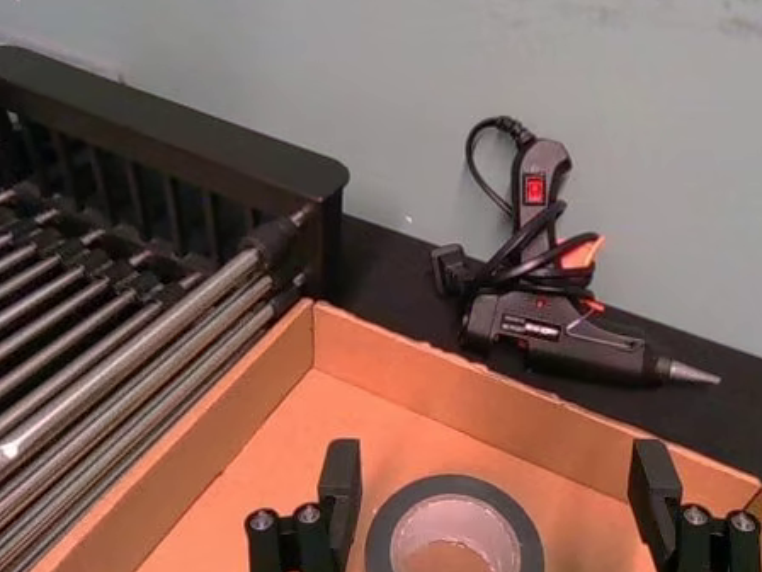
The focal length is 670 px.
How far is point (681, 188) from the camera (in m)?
0.320
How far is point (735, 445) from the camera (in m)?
0.306
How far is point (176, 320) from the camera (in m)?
0.217
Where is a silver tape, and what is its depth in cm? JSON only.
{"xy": [454, 542], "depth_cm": 24.8}
